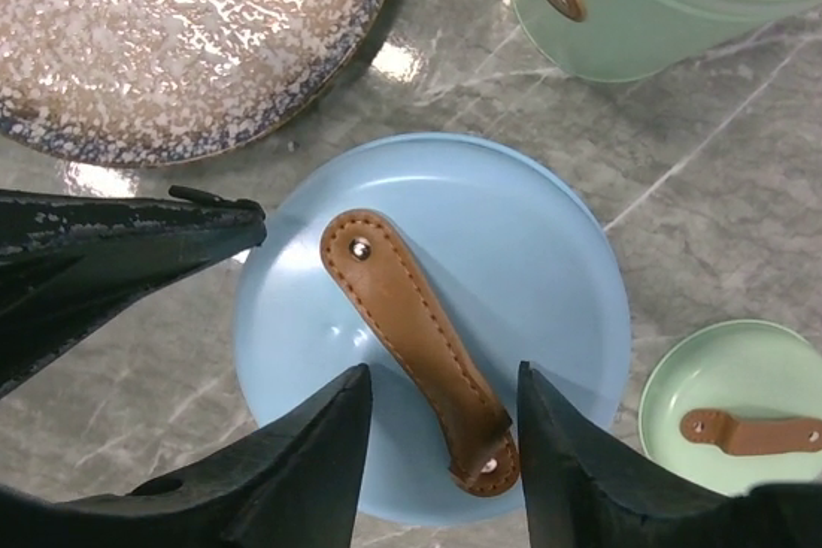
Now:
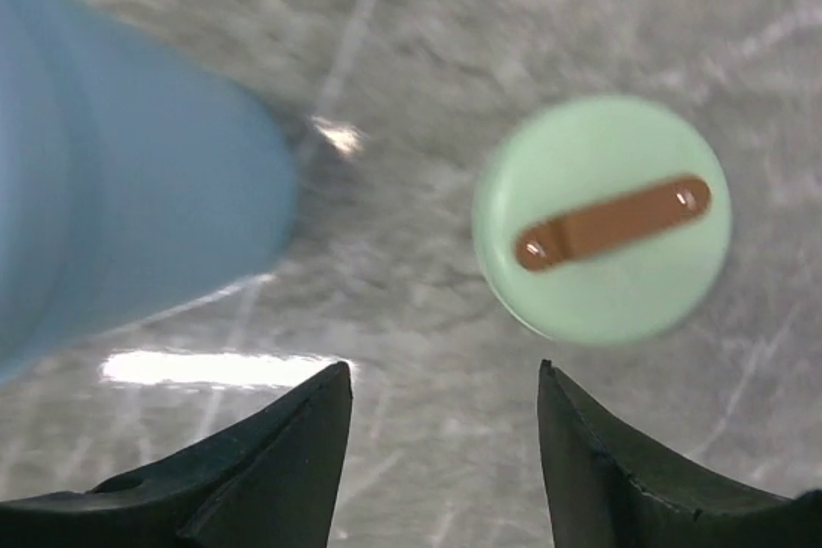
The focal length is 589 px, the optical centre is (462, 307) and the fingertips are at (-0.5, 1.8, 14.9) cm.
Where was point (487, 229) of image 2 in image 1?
[667, 393]
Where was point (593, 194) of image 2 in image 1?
[754, 406]
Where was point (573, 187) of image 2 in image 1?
[744, 395]
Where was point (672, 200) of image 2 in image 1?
[804, 435]
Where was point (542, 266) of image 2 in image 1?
[694, 438]
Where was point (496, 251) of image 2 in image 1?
[665, 412]
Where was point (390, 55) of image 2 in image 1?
[653, 227]
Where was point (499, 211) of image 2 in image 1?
[683, 385]
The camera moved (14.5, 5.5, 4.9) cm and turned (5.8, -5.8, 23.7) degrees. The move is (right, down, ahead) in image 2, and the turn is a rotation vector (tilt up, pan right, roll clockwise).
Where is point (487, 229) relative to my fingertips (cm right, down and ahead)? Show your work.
In image 1: (667, 393)
Lens distortion: small
With the camera's turn undone = (667, 393) rotated by (-5.8, 5.8, -23.7) degrees = (769, 350)
Shift in x = 769 − 487 = 282 px
Pixels from centre = 769 − 462 = 307 px
Depth = (focal length × move right − pixels from centre × move ahead) / shift = (589 × 14.5 − 307 × 4.9) / 282 = (8540.5 − 1504.3) / 282 = 7036.2 / 282 = 25.0 cm
Right of the camera = (x − centre x) × depth / focal length = (487 − 462) × 25.0 / 589 = 1.1 cm
Down from the camera = (y − centre y) × depth / focal length = (229 − 307) × 25.0 / 589 = -3.3 cm
From the fingertips = (right, down, depth) − fingertips = (1.1, -3.3, 25.0) − (-0.5, 1.8, 14.9) = (1.6, -5.1, 10.1) cm
Would the fingertips close on that exact spot? no
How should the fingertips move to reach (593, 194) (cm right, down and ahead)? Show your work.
In image 1: (754, 406)
Lens distortion: small
With the camera's turn undone = (754, 406) rotated by (-5.8, 5.8, -23.7) degrees = (865, 326)
Shift in x = 865 − 593 = 272 px
Pixels from centre = 865 − 462 = 403 px
Depth = (focal length × move right − pixels from centre × move ahead) / shift = (589 × 14.5 − 403 × 4.9) / 272 = (8540.5 − 1974.7) / 272 = 6565.8 / 272 = 24.1 cm
Right of the camera = (x − centre x) × depth / focal length = (593 − 462) × 24.1 / 589 = 5.4 cm
Down from the camera = (y − centre y) × depth / focal length = (194 − 307) × 24.1 / 589 = -4.6 cm
From the fingertips = (right, down, depth) − fingertips = (5.4, -4.6, 24.1) − (-0.5, 1.8, 14.9) = (5.9, -6.4, 9.2) cm
Would the fingertips close on that exact spot? no
